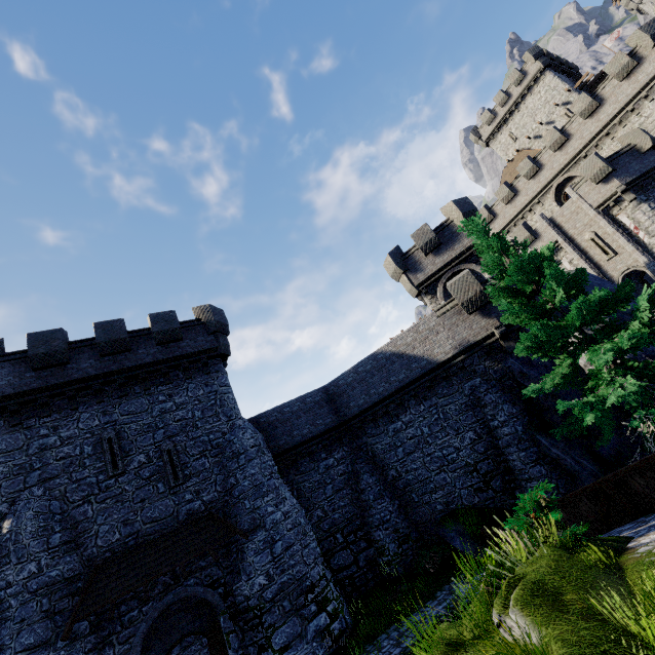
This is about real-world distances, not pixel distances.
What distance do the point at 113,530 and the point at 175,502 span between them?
2.34 meters

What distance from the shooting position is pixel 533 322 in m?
11.5

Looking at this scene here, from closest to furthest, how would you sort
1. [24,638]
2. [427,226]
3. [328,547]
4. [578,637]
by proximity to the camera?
[578,637], [24,638], [328,547], [427,226]

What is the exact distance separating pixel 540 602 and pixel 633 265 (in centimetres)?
3062

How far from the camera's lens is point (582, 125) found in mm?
29044

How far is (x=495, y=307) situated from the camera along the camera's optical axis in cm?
1658

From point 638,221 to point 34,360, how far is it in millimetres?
39020

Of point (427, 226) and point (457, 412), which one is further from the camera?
point (427, 226)

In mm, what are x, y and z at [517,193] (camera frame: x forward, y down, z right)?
(34514, -14067, 20057)

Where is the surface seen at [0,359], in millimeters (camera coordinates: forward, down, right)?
(14665, 1448, -14563)

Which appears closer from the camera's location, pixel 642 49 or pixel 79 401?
pixel 79 401

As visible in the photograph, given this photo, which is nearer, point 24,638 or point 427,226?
point 24,638

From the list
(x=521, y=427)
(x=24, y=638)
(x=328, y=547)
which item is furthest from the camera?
(x=328, y=547)

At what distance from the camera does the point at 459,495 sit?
16.8m

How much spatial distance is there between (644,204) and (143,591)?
3758cm

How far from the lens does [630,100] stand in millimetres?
26246

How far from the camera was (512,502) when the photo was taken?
15369mm

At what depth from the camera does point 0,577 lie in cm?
1134

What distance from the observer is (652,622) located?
11.8ft

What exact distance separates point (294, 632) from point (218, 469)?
7.12 metres

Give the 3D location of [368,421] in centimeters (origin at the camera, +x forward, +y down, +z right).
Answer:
(1987, 569, 248)

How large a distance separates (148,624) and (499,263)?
18716 mm

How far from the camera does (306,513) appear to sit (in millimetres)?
18153
